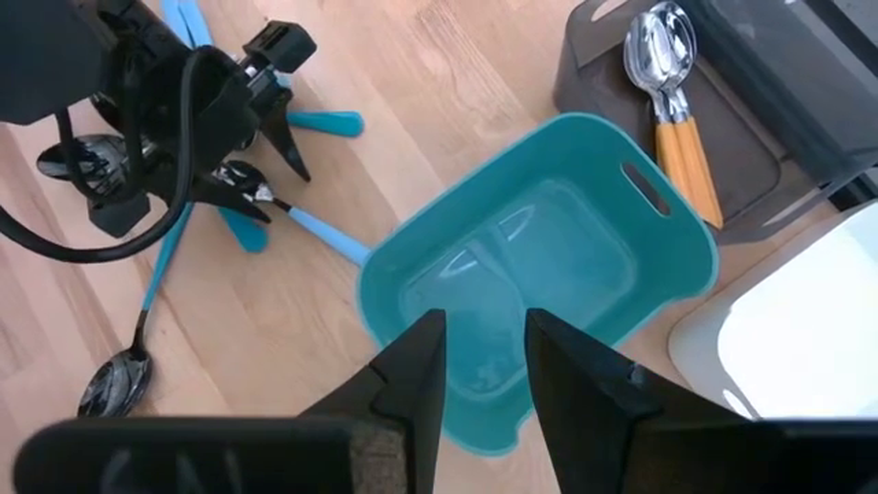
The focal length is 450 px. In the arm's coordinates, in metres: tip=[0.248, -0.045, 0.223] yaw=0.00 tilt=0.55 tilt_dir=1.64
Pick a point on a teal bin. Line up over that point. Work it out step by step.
Teal bin: at (602, 275)
Spot straight below the gripper: (468, 333)
Gap right in the image ≈ 0.105 m
Gap up in the image ≈ 0.044 m
Image right, in the arm's axes = (cos(yaw), sin(yaw)) = (cos(0.00), sin(0.00)) = (1.000, 0.000)
Image up, in the arm's axes = (-sin(yaw), cos(yaw)) = (0.000, 1.000)
Move = gap right · image right + gap up · image up = 0.105 · (1.000, 0.000) + 0.044 · (0.000, 1.000) = (0.105, 0.044) m
Target = tip + move = (0.248, -0.045) + (0.105, 0.044) = (0.353, -0.001) m
Distance to move = √(0.105² + 0.044²) = 0.114 m
Lined up before the move (within 0.02 m)? 0.114 ≥ 0.02, so no
